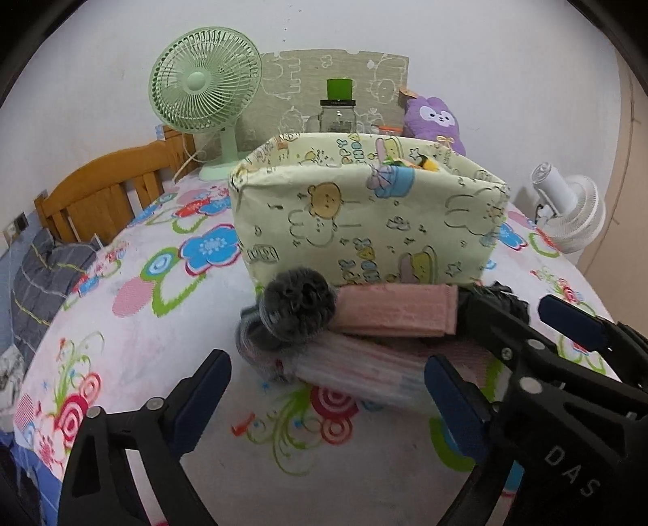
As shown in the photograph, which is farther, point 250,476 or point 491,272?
point 491,272

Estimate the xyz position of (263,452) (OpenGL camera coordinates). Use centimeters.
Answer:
(-3.4, -9.2, -10.9)

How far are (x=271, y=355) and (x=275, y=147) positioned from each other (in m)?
0.204

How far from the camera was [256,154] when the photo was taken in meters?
0.178

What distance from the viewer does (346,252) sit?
0.561 feet

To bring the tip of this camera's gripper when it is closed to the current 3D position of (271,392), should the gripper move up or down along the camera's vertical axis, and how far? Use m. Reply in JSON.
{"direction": "down", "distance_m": 0.031}

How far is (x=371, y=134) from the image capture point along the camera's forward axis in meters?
0.244

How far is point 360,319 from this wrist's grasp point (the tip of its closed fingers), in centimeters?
3.7

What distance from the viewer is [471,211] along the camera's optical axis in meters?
0.147

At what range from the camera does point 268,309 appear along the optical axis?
129mm

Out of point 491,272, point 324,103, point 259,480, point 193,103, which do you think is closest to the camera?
point 259,480

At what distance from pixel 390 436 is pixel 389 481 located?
2.7 cm

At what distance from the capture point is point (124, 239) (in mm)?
284

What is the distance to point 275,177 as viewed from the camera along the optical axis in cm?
13.2

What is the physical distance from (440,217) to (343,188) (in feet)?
0.229

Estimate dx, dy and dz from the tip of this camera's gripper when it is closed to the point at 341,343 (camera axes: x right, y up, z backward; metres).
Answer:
(0.009, 0.000, -0.010)

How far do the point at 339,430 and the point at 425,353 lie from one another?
7.5 cm

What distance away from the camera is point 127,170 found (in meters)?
0.517

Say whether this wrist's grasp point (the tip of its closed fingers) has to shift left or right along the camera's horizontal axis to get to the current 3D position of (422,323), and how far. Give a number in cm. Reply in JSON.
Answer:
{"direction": "right", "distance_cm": 5.7}

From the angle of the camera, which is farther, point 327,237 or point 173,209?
point 173,209

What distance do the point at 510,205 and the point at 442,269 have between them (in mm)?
346

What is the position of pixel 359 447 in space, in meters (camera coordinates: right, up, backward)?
(0.018, -0.088, -0.112)

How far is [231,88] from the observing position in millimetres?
302

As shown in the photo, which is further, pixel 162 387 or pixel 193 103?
pixel 193 103

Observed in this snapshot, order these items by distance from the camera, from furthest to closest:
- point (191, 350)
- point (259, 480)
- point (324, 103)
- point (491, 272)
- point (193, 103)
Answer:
point (324, 103), point (193, 103), point (491, 272), point (191, 350), point (259, 480)

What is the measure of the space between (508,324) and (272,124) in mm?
648

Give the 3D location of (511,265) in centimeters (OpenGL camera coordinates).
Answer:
(20.8, 2.0, -22.5)
